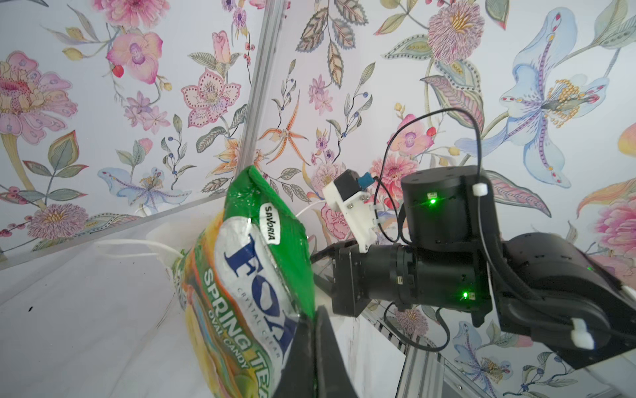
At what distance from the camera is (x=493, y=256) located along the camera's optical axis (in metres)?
0.175

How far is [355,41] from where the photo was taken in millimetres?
524

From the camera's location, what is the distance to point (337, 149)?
61.7 cm

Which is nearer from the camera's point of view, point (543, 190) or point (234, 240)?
point (234, 240)

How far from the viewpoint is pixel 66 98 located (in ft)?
1.339

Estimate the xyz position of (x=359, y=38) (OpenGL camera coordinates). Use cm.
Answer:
(10.4, 33.6, -51.6)

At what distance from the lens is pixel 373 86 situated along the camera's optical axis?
1.724ft

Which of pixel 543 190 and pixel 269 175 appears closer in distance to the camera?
pixel 543 190

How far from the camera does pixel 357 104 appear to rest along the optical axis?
0.557 meters

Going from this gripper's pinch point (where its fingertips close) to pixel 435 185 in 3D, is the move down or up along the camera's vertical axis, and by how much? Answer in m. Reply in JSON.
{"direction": "up", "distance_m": 0.057}

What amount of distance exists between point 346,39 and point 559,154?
1.546 ft

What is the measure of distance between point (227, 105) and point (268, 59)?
177 mm

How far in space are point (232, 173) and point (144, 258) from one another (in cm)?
38.9

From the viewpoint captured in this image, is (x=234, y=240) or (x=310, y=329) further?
(x=234, y=240)

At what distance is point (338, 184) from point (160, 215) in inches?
24.01

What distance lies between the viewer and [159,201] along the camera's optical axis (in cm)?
65.9

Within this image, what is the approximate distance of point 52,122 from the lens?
16.17 inches

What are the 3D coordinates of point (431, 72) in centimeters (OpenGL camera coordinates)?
(23.8, 23.3, -45.7)

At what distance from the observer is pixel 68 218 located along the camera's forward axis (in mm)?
497

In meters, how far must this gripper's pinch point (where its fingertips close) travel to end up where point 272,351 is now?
0.026

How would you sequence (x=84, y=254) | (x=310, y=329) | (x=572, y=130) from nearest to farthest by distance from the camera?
(x=310, y=329)
(x=572, y=130)
(x=84, y=254)

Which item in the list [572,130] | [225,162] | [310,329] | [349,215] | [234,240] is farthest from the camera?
[225,162]

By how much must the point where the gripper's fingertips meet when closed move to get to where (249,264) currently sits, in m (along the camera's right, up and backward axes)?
(-0.030, 0.021, -0.005)

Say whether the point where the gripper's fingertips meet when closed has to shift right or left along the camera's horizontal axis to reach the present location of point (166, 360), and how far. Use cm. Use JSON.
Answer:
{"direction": "left", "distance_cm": 26.2}

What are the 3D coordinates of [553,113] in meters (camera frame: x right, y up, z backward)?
(0.403, 0.128, -0.376)

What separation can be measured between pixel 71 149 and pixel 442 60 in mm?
762

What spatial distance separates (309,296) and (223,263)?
4.2cm
